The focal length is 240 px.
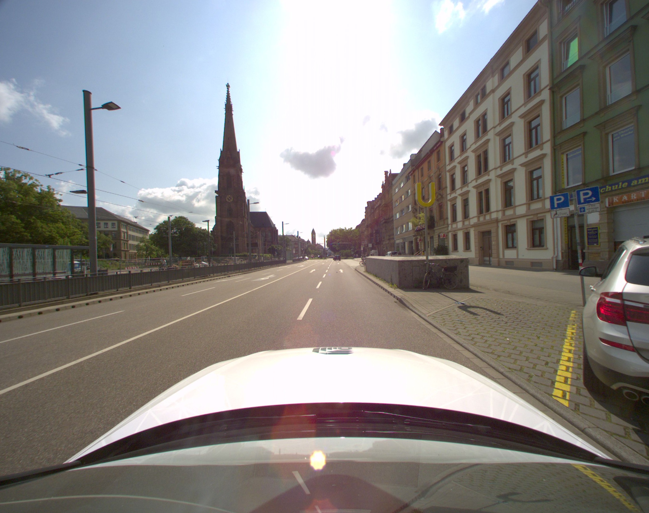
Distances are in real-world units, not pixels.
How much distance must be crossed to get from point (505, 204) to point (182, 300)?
23323 millimetres

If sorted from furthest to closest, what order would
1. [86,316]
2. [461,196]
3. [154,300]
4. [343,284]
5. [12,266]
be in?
[461,196], [12,266], [343,284], [154,300], [86,316]

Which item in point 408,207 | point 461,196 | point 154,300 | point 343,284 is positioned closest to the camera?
point 154,300

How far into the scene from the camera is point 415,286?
411 inches

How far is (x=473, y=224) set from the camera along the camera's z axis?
77.4 ft

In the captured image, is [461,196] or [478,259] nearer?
[478,259]

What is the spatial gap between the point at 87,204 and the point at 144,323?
869cm

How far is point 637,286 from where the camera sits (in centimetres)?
200

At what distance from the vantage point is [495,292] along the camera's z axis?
9407mm

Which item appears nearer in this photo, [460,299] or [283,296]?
[460,299]

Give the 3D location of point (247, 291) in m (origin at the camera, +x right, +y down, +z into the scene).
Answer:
(-3.77, 1.65, 11.19)

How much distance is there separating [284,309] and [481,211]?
75.3 ft

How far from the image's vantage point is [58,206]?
61426 mm

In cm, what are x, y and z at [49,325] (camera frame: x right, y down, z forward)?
(-729, 182, 635)

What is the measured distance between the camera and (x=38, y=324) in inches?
260

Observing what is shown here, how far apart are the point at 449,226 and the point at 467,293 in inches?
907

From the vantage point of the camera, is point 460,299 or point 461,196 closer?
point 460,299

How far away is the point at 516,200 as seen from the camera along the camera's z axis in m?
18.5

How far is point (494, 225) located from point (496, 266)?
3.73 meters

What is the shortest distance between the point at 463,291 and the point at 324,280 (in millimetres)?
8438

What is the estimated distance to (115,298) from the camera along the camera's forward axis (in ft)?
35.8

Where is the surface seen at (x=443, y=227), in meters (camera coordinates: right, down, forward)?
(14.42, -3.40, 30.52)

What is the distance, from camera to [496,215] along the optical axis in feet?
67.5
